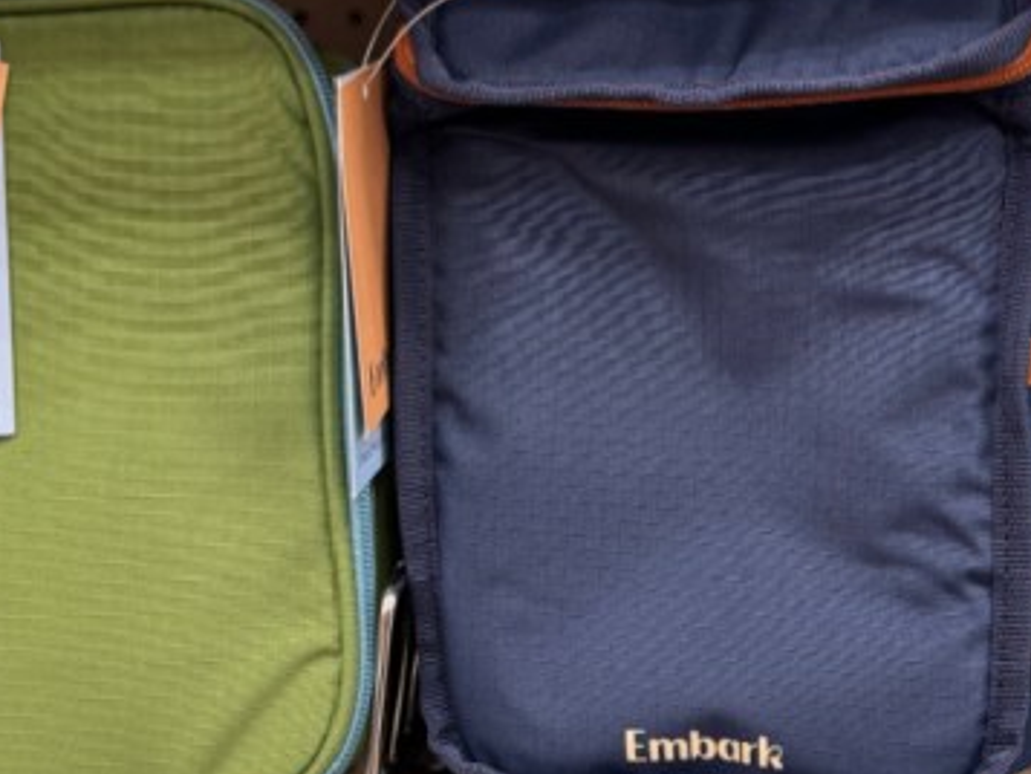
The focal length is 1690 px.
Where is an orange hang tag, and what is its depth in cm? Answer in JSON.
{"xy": [365, 232], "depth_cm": 45.6}
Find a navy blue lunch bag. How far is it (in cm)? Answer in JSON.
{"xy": [734, 362], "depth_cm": 45.4}
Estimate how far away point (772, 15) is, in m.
0.444
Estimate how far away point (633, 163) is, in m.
0.451
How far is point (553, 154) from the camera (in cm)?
45.4
